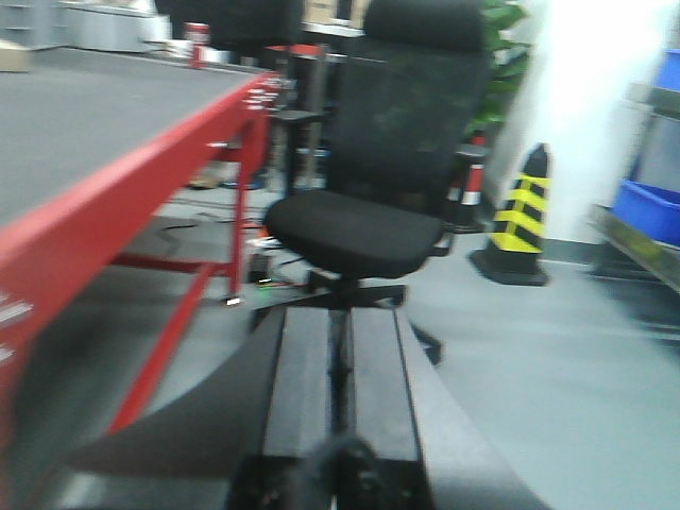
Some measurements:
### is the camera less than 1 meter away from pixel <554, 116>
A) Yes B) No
B

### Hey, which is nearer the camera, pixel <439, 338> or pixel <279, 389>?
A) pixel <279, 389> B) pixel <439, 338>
A

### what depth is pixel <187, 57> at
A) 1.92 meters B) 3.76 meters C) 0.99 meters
A

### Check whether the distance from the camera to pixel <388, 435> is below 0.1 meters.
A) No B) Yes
B

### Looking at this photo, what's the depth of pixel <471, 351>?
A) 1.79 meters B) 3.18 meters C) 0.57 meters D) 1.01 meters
A

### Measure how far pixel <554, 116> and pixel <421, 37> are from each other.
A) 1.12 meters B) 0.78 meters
A

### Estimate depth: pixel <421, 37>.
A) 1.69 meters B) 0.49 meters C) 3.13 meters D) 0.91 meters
A

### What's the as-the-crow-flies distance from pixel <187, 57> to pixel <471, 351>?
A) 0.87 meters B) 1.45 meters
B

